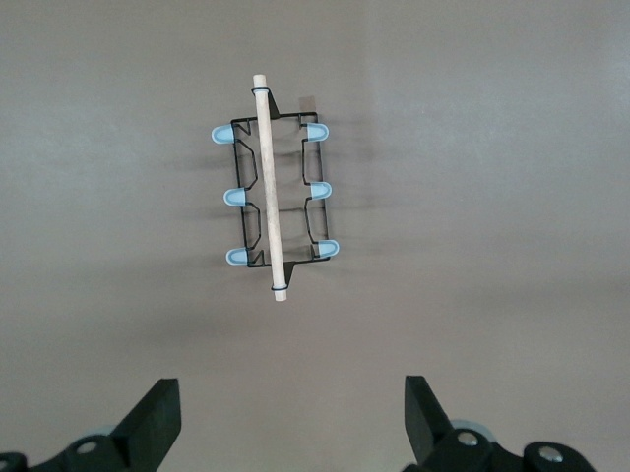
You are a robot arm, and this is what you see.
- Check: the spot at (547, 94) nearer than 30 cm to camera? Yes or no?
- No.
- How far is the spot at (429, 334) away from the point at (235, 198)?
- 39.1 cm.
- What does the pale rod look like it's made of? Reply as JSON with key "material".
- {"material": "wood or plastic"}
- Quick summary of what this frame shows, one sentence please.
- A black wire frame with light blue rounded tabs and a white rod lying along its middle sits on a plain grey surface, with two black gripper fingers at the bottom edge.
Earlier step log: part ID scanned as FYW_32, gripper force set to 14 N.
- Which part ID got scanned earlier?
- FYW_32
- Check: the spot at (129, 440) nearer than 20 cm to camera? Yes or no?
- Yes.
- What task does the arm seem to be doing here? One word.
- Grasping
